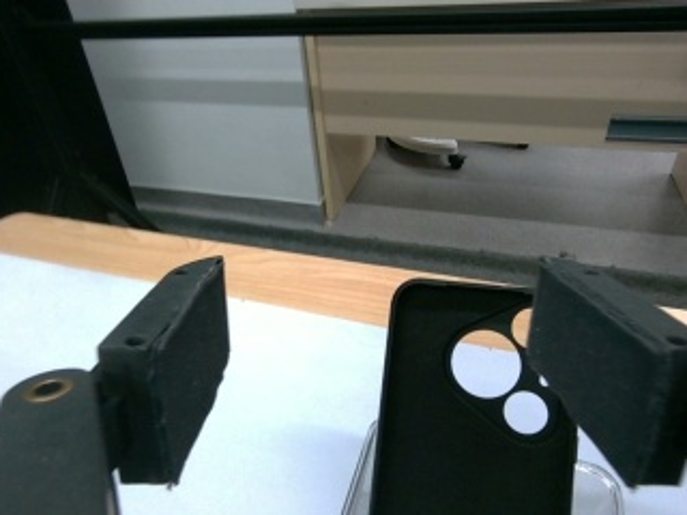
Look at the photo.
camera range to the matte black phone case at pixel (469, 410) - 0.2 m
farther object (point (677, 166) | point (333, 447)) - point (677, 166)
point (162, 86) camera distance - 1.5 m
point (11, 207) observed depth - 1.4 m
